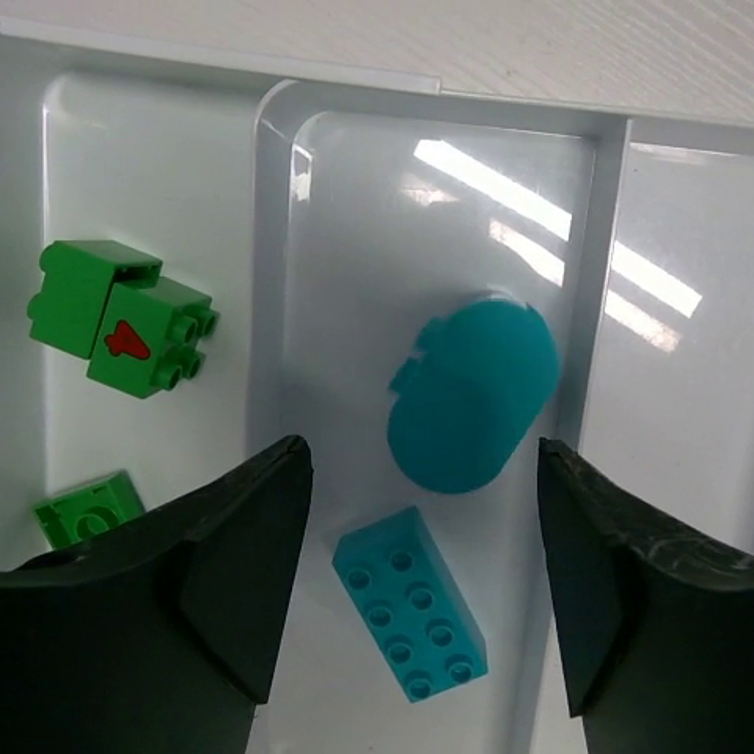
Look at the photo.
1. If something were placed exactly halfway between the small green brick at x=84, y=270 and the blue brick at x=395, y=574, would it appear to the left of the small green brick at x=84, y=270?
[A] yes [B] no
B
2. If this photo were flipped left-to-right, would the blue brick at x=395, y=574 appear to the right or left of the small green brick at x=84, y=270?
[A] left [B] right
A
